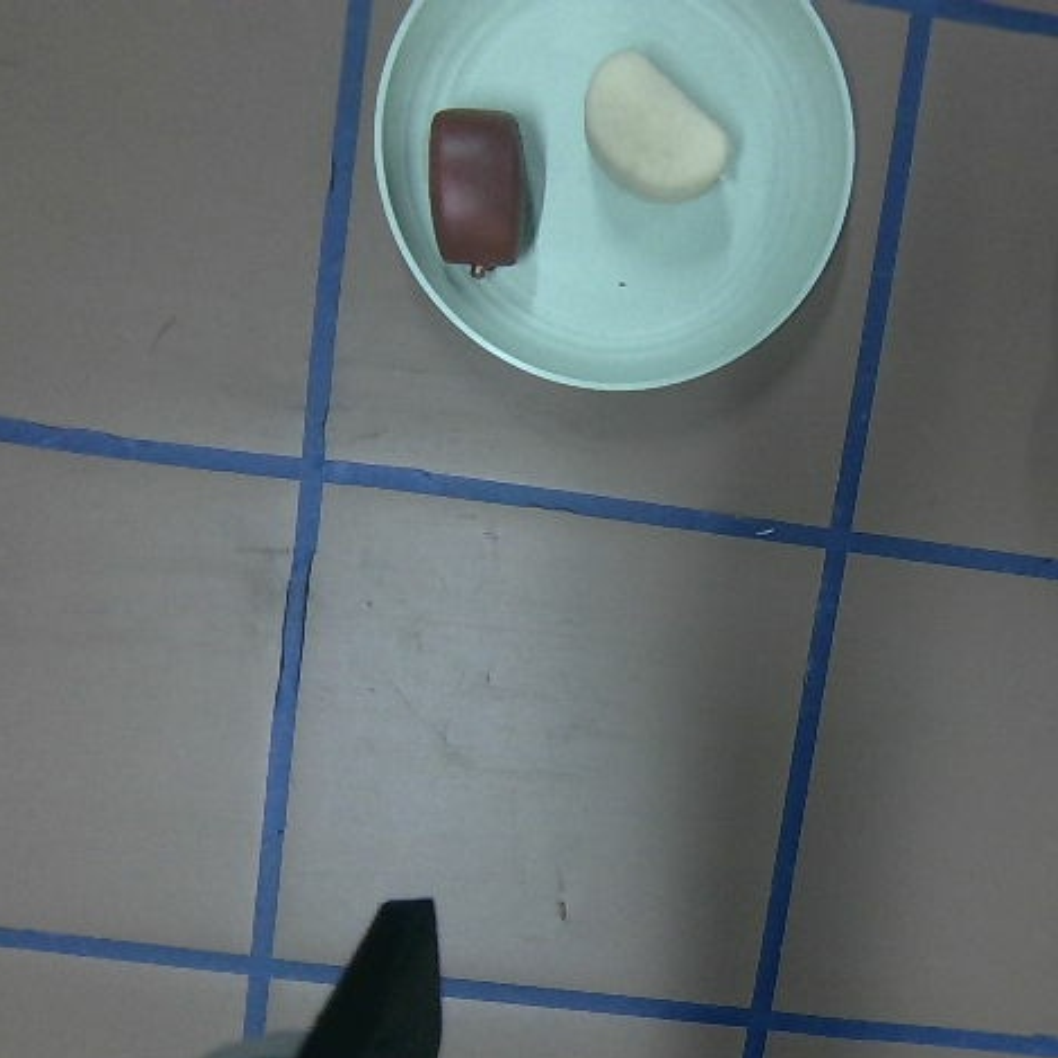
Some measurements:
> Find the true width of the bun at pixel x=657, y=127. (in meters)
Approximately 0.044 m.
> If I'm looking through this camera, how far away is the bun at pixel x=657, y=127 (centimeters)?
43.7 cm from the camera.
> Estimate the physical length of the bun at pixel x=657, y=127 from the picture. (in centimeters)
Estimated 6.5 cm.
